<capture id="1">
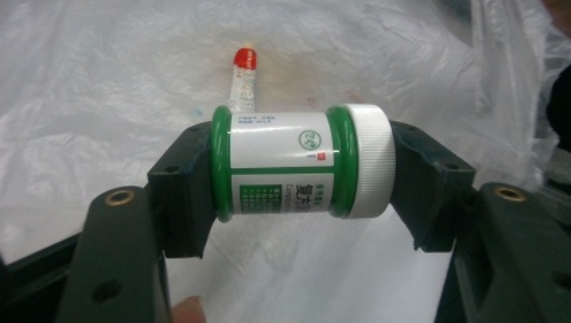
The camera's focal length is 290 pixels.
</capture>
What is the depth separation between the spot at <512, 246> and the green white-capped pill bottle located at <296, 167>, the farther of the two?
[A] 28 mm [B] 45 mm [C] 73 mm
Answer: A
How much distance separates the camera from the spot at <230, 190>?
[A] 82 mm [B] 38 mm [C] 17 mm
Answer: A
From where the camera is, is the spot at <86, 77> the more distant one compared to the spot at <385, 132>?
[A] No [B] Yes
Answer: B
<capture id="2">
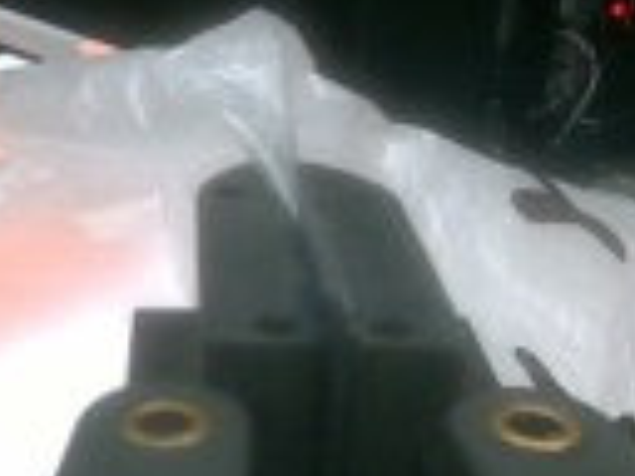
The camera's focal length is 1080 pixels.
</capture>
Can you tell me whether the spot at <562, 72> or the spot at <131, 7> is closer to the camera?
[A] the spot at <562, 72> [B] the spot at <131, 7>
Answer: B
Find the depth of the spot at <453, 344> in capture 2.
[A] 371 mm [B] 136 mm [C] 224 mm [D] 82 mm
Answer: D
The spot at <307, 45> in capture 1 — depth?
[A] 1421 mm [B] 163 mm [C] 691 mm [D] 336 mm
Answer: D
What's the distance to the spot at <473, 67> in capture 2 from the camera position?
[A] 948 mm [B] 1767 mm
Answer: B
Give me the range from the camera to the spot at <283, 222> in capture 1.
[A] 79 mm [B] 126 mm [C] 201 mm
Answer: C
